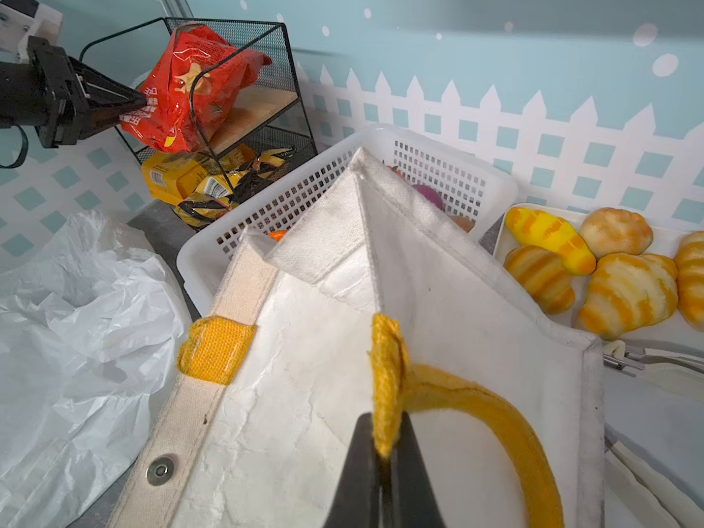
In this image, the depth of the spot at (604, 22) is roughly 314 millimetres.
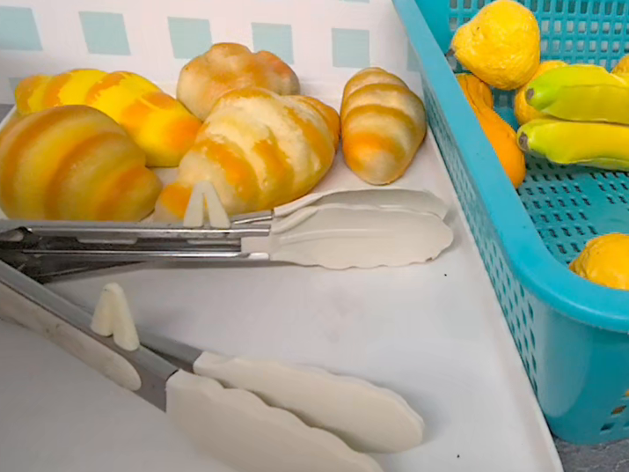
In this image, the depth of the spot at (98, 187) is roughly 352 millimetres.
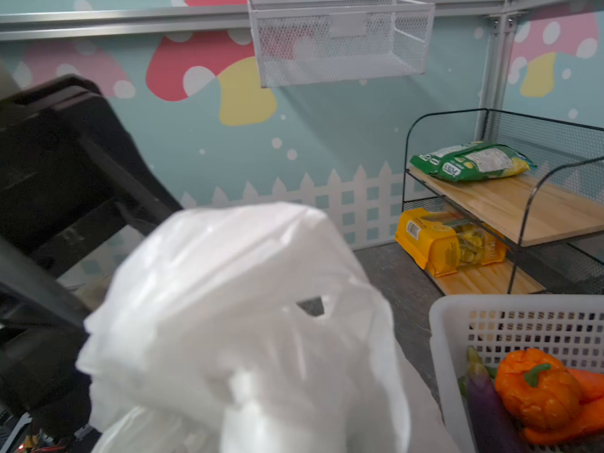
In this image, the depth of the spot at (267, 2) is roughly 496 millimetres.
